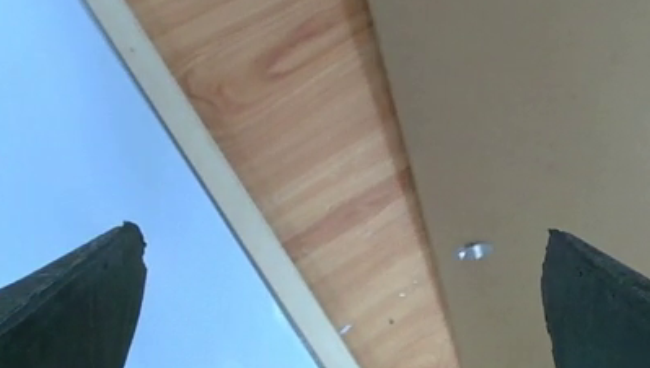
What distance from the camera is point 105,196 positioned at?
36.6 cm

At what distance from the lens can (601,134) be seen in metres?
0.357

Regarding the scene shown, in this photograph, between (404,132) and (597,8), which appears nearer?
(597,8)

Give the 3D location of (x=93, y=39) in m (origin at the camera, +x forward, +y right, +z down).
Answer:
(0.364, -0.119, -0.074)

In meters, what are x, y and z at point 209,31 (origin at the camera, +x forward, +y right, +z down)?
(0.379, -0.062, -0.082)

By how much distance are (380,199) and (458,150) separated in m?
0.053

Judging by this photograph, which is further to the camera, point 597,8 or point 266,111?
point 266,111

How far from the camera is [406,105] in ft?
1.269

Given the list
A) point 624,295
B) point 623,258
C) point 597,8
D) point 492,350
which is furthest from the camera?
point 492,350

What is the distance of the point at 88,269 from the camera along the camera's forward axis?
0.118 meters

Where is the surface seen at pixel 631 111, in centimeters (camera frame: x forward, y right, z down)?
(34.9, 15.5, -3.7)

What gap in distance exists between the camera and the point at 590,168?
14.30 inches

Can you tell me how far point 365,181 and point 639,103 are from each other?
15.0cm

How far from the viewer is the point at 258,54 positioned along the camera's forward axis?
1.264 ft

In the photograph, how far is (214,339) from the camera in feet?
1.247

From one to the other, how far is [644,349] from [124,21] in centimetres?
32.2

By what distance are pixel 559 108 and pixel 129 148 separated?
22.5 centimetres

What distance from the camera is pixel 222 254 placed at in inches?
14.99

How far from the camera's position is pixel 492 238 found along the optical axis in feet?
1.275

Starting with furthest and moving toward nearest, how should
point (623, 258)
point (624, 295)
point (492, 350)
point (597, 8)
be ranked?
point (492, 350)
point (623, 258)
point (597, 8)
point (624, 295)

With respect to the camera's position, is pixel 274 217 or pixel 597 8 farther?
pixel 274 217

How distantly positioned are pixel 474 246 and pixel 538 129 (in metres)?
0.074

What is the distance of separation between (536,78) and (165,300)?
226 millimetres
